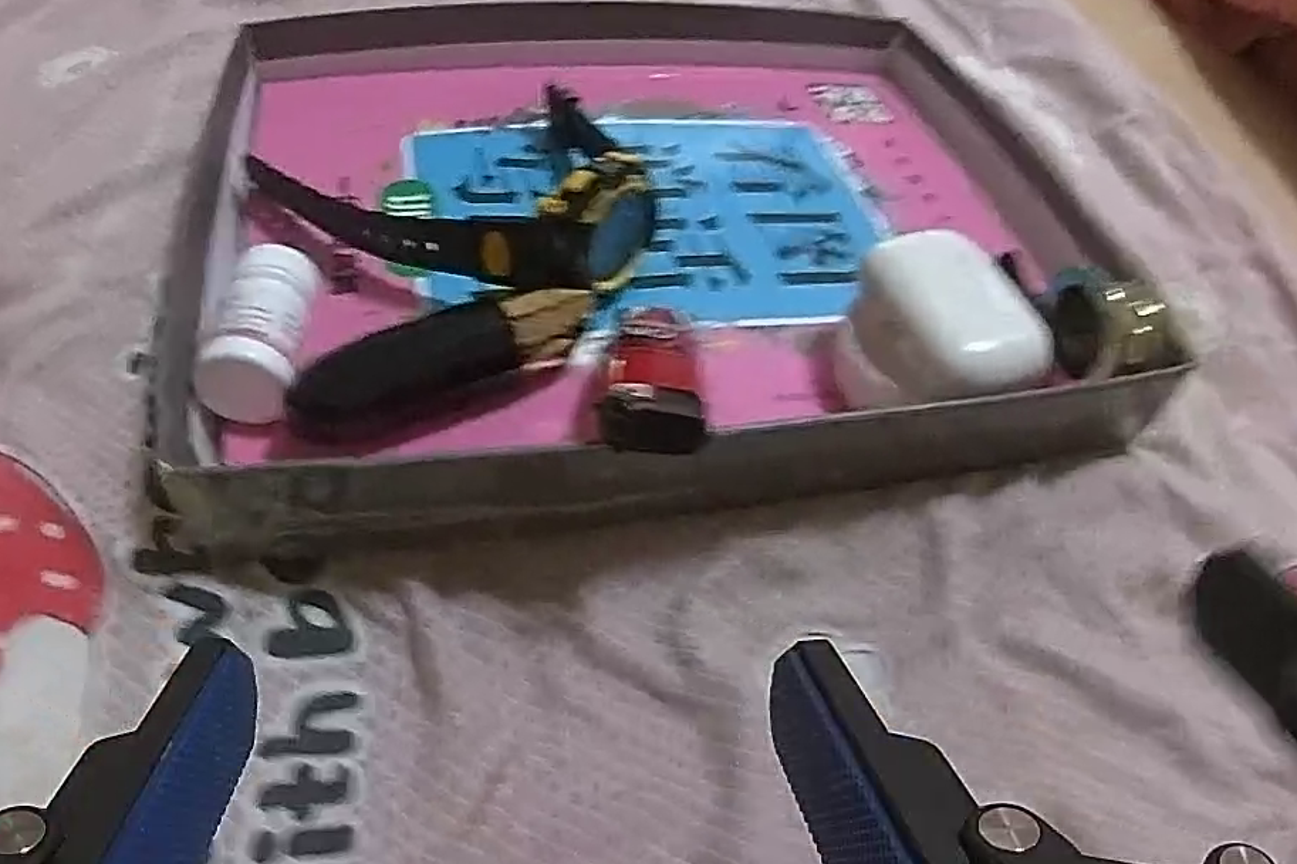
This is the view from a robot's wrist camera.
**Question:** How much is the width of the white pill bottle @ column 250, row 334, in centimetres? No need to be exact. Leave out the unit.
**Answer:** 2

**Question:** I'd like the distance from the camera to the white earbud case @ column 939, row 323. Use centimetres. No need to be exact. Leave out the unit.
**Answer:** 22

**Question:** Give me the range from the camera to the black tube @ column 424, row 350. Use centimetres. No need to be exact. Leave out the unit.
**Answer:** 22

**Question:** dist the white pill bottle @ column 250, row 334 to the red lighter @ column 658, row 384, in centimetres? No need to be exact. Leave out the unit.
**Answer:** 10

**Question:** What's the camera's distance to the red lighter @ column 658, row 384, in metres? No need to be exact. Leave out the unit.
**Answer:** 0.19

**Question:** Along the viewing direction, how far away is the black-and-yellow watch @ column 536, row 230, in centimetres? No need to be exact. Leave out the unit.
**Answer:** 24

